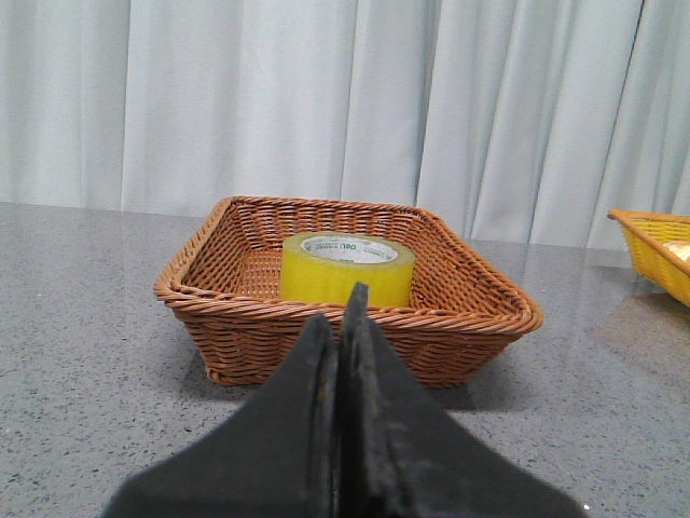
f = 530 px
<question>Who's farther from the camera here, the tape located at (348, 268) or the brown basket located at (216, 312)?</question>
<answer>The tape is farther.</answer>
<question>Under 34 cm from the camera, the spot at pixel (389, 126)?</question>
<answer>No</answer>
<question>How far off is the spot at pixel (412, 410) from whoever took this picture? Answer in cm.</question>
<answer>Roughly 7.8 cm from the viewpoint.</answer>
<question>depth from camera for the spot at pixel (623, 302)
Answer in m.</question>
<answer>The spot at pixel (623, 302) sits about 0.586 m away.</answer>
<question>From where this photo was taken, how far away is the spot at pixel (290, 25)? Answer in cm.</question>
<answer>Roughly 72.6 cm from the viewpoint.</answer>
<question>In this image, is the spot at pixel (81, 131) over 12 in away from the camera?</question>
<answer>Yes</answer>
